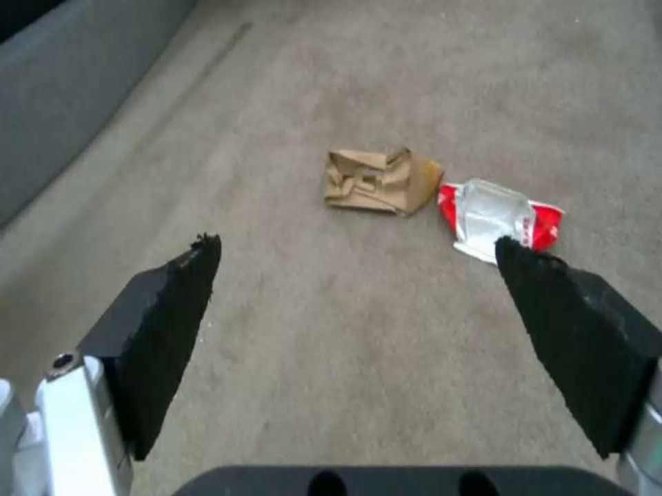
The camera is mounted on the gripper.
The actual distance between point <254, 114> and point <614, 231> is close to 63.7 cm.
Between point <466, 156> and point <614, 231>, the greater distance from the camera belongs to point <466, 156>.
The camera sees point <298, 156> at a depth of 61.9 cm.
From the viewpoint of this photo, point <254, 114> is 71.8 cm away.
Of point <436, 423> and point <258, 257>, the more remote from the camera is point <258, 257>.
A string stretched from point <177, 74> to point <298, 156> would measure 48.4 cm.
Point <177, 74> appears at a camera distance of 87.8 cm.
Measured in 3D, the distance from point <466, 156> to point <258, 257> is 35.7 cm.
